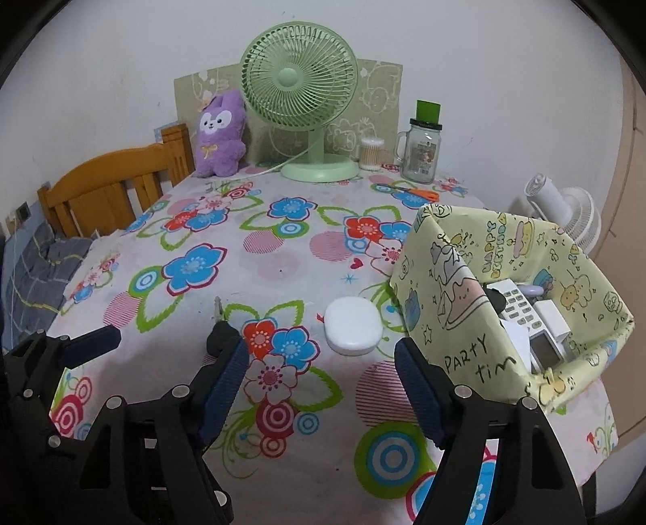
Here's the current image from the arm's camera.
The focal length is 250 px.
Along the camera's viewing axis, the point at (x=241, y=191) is 443 millimetres out.
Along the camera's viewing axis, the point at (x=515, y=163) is 535 millimetres out.
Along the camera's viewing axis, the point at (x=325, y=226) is 337 millimetres out.
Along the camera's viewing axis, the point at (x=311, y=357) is 189 millimetres out.
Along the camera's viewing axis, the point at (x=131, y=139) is 518 millimetres out.
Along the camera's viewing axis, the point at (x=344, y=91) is 326 millimetres out.
